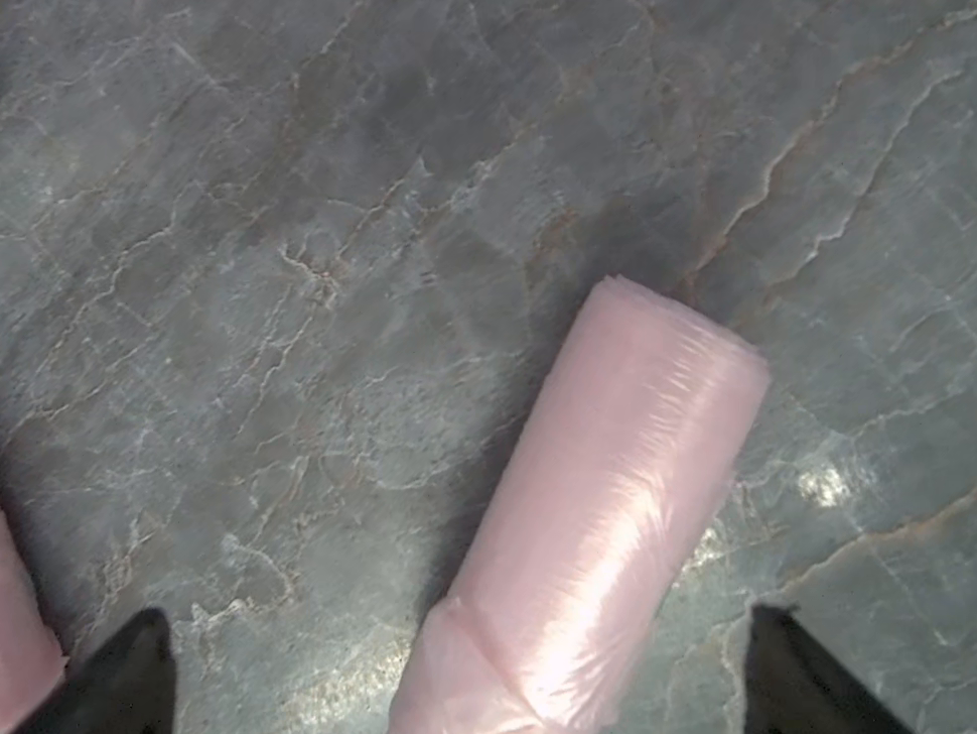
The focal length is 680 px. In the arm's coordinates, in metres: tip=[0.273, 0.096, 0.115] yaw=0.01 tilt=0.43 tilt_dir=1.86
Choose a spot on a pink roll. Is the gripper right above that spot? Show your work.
Pink roll: pixel (577, 547)
Spot straight below the gripper: (498, 437)
Offset right in the image ~ 0.021 m
Offset up in the image ~ -0.012 m
Image right, in the arm's axes = (cos(yaw), sin(yaw)) = (cos(0.01), sin(0.01)) = (1.000, 0.010)
Image up, in the arm's axes = (-sin(yaw), cos(yaw)) = (-0.010, 1.000)
Move = offset right * image right + offset up * image up = 0.021 * (1.000, 0.010) + (-0.012) * (-0.010, 1.000) = (0.021, -0.012) m
New position = tip + move = (0.273, 0.096) + (0.021, -0.012) = (0.294, 0.084) m
Length of the move = sqrt(0.021**2 + (-0.012)**2) = 0.024 m
Lined up (within 0.02 m)? 0.024 >= 0.02, so no
